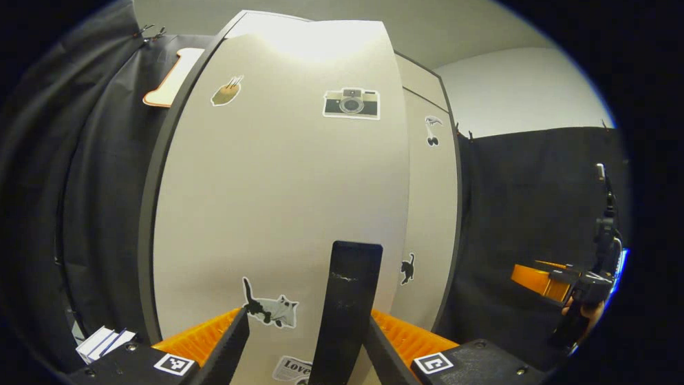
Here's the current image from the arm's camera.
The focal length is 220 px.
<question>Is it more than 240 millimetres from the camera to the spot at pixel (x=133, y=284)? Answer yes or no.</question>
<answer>Yes</answer>
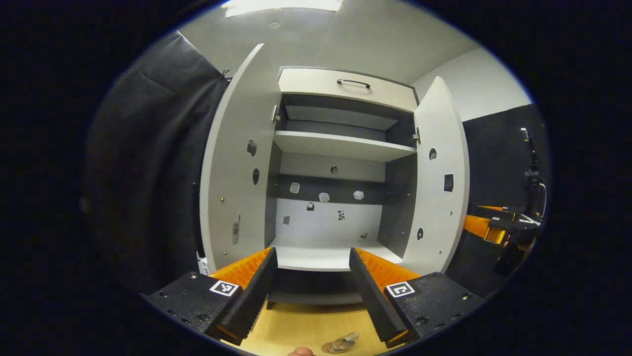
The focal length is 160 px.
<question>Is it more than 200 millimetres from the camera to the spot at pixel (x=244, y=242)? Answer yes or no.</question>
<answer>Yes</answer>
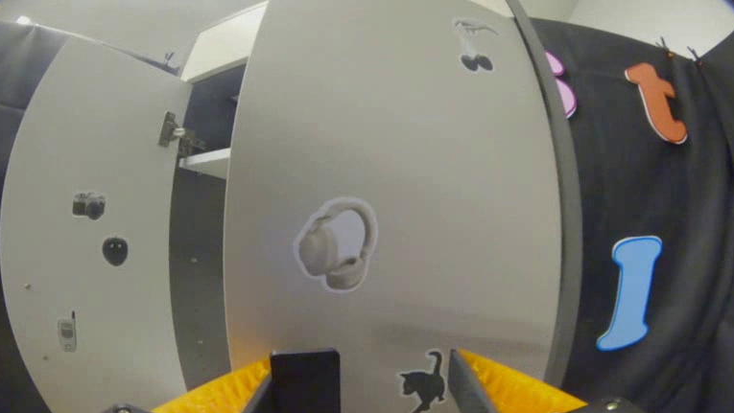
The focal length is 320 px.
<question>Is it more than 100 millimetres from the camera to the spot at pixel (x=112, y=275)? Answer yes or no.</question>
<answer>Yes</answer>
